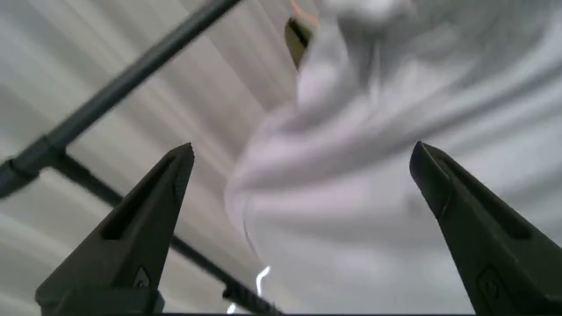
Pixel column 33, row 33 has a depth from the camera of 0.720 m.
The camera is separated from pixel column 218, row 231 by 1.227 m.
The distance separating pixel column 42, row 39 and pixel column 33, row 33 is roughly 0.020 m.
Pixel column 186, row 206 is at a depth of 1.122 m.
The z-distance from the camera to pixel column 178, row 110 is 0.982 m.
